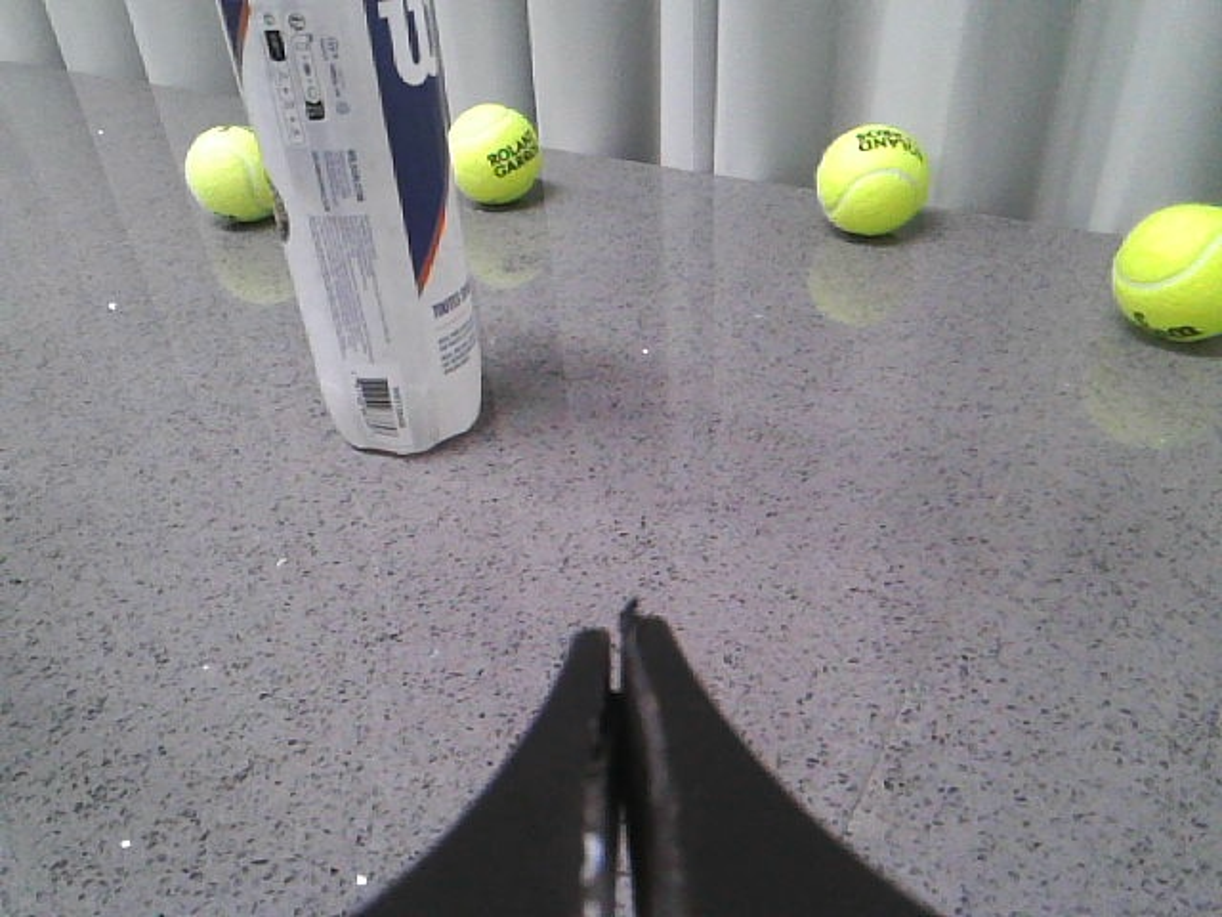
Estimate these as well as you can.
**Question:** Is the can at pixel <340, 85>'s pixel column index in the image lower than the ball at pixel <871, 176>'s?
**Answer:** Yes.

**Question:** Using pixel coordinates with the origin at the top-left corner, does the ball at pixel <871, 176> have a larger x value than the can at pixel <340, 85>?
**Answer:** Yes.

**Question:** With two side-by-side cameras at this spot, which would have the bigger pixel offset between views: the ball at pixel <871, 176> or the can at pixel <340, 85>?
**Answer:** The can.

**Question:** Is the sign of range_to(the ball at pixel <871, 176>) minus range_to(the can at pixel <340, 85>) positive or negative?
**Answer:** Positive.

